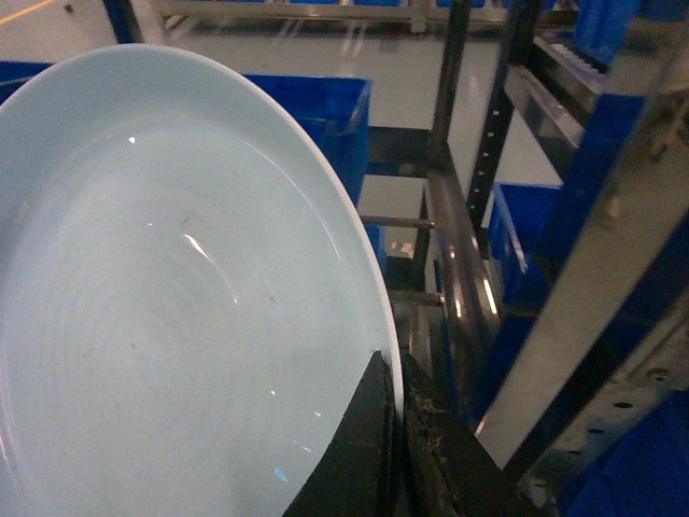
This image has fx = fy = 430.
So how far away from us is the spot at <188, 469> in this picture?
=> 124 millimeters
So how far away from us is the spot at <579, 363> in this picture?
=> 264 millimeters
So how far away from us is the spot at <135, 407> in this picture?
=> 133 millimeters
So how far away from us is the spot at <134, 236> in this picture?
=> 136 millimeters
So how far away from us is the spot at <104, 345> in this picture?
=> 137 millimeters
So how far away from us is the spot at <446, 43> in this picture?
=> 827 millimeters
